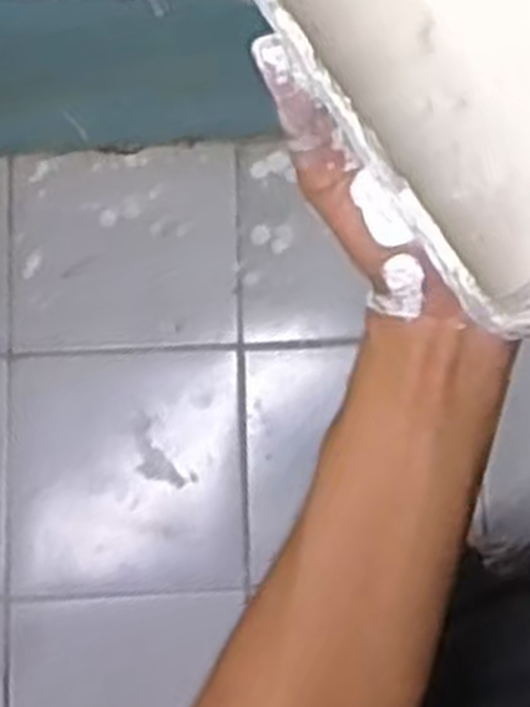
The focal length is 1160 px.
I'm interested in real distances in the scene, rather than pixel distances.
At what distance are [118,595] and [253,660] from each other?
1082 mm

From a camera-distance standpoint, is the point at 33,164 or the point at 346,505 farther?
the point at 33,164

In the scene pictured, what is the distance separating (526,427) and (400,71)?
1071 millimetres

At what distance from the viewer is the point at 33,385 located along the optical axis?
150.9 cm

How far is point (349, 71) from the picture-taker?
1.273 feet

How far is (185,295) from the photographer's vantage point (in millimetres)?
1479

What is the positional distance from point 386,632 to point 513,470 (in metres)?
1.02

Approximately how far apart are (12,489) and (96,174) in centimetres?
40.5

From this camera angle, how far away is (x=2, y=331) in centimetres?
151.7

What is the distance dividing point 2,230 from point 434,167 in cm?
121.0

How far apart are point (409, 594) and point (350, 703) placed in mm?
42

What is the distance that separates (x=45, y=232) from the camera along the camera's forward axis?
4.973ft

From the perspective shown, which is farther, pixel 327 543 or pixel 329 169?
pixel 327 543

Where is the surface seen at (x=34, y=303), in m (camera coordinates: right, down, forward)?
(-0.291, -0.067, 1.515)

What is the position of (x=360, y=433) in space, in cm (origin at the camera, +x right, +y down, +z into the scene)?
(3.5, 2.8, 42.5)

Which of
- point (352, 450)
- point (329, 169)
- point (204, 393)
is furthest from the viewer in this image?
point (204, 393)

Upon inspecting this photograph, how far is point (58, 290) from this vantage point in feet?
4.96

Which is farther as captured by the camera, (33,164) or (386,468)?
(33,164)

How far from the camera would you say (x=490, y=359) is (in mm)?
412

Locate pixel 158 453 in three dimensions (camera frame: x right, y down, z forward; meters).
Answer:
(-0.129, 0.121, 1.488)

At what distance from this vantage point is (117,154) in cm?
149.3

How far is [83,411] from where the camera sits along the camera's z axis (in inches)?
59.02

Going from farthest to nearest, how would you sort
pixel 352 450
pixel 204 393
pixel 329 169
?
pixel 204 393, pixel 352 450, pixel 329 169
